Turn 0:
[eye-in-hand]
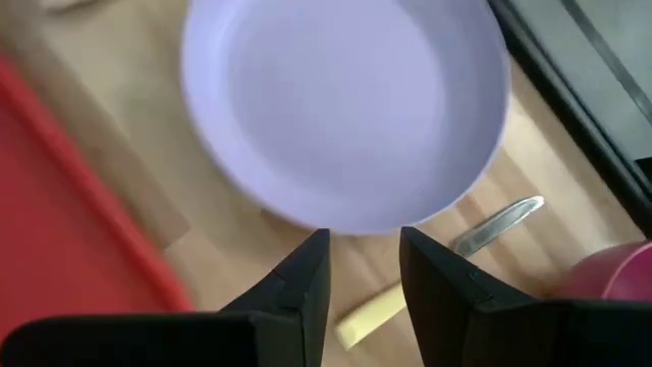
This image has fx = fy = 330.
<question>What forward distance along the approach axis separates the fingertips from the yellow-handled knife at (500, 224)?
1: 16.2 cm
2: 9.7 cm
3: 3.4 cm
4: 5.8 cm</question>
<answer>1</answer>
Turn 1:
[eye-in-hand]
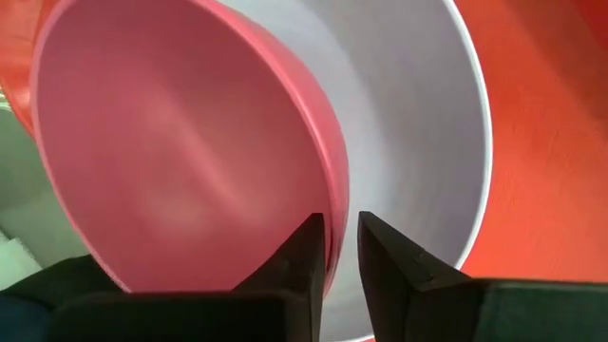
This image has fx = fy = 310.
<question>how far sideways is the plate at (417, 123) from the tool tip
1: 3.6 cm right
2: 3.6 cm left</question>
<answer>1</answer>
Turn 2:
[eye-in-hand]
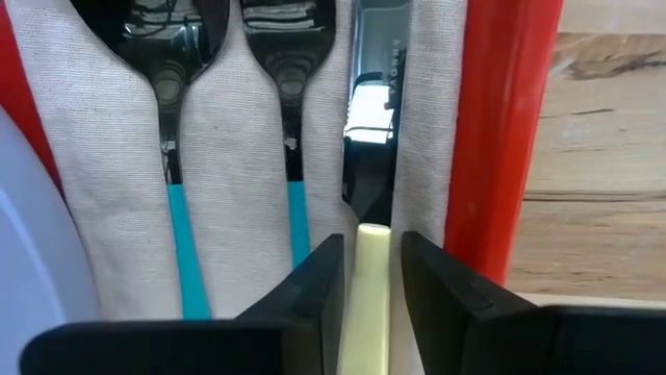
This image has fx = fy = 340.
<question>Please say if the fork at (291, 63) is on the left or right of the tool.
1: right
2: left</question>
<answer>2</answer>
